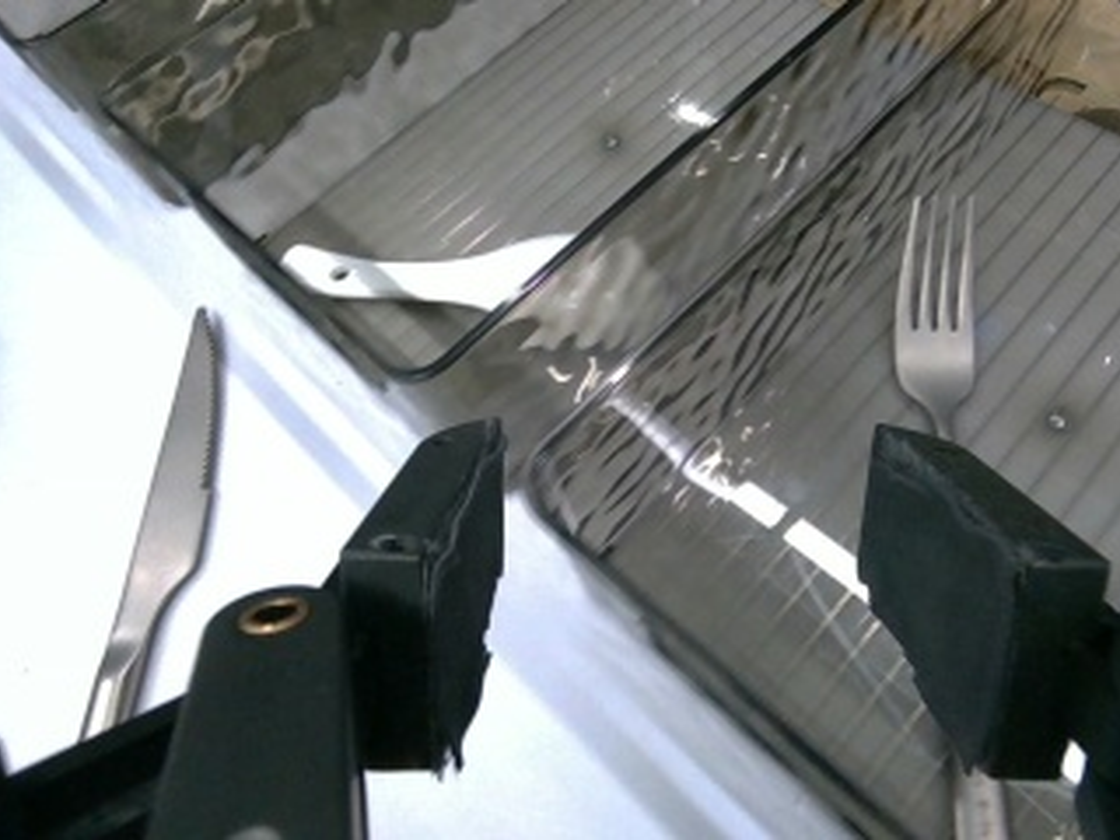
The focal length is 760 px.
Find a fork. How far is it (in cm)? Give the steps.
Pixel: (936, 309)
Endpoints: (897, 318), (971, 318)
Span in pixels = 971 - 897 = 74 px
Actual span ≈ 2.2 cm
Distance from the camera = focal length * actual span / span in pixels = 760 * 2.2 / 74 = 22.6 cm
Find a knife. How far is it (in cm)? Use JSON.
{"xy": [173, 523], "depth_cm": 24.0}
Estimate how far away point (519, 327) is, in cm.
17.6
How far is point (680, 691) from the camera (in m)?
0.202
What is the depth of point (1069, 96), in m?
0.273
